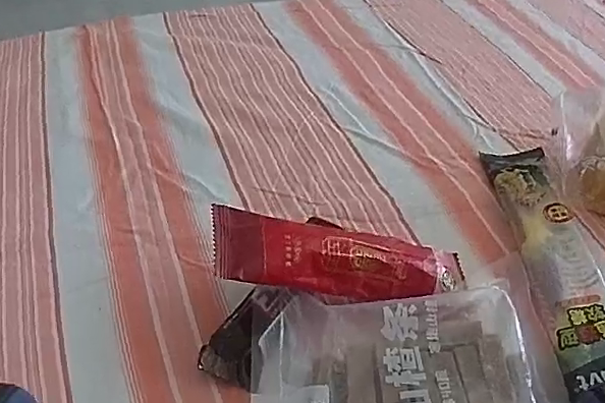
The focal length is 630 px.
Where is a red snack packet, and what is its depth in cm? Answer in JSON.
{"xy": [312, 258], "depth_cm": 26.6}
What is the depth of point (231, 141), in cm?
39.2
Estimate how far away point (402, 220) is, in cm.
34.8
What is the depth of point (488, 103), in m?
0.450
